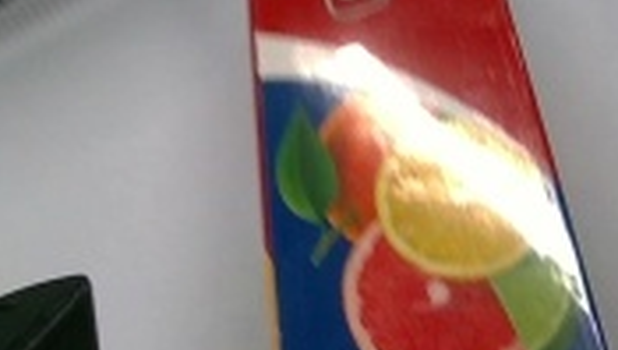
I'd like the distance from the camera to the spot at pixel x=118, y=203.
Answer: 20.8 centimetres
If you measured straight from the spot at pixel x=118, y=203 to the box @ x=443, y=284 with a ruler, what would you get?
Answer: 11.2 centimetres
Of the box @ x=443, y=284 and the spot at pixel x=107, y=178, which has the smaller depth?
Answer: the box @ x=443, y=284
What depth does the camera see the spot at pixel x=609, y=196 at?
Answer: 18.9 centimetres
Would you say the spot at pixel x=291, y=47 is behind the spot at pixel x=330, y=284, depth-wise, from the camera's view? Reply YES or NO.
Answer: YES
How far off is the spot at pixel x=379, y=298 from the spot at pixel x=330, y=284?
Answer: 0.8 centimetres
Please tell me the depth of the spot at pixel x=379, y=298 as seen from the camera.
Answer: 12.2 centimetres
